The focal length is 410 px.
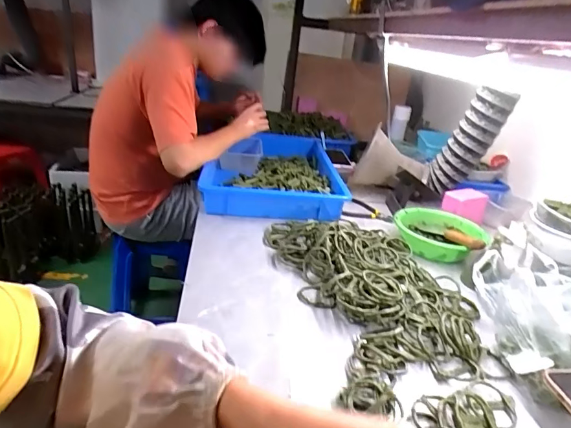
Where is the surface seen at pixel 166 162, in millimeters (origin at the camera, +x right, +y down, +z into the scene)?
(-321, -139, 1106)

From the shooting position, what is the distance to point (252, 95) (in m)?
1.40

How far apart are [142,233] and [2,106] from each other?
1.72 metres

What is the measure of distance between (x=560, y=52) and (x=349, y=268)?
0.46 metres

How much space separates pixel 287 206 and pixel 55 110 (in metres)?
1.74

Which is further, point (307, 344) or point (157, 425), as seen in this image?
point (307, 344)

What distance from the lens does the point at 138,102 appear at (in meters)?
1.15

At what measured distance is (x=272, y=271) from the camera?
79.2cm

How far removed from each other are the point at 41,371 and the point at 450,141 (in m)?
1.07

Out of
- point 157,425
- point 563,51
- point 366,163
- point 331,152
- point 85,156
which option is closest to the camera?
point 157,425

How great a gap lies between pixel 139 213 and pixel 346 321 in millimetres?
852

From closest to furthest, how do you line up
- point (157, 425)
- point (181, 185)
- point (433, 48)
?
point (157, 425), point (433, 48), point (181, 185)

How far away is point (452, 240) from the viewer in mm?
890

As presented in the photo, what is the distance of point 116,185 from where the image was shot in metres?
1.26

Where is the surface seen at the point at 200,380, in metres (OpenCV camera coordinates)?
(-0.057, 0.111, 0.273)

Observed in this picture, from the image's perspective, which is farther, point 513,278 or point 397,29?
point 397,29

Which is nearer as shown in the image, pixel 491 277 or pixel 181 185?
pixel 491 277

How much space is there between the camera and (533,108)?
3.381 ft

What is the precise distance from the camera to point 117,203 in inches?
50.38

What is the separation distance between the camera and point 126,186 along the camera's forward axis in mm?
1263

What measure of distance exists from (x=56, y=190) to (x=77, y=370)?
2.09m

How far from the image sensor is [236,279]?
0.78m

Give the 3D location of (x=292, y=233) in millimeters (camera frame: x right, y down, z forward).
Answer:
(15, 41, 883)
